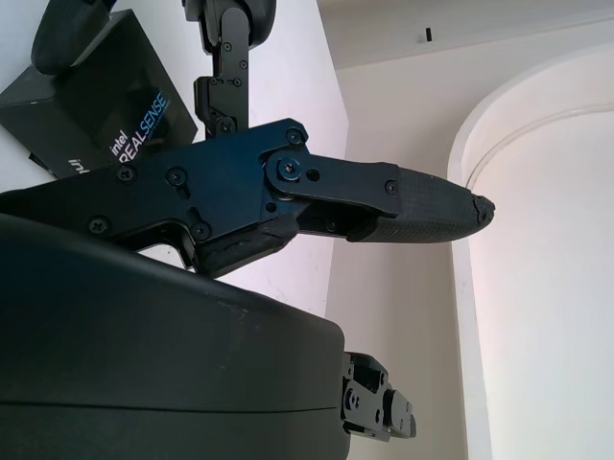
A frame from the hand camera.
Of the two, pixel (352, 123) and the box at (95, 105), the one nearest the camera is the box at (95, 105).
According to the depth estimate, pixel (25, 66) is 210 mm from the camera.
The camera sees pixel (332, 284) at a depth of 721 mm.
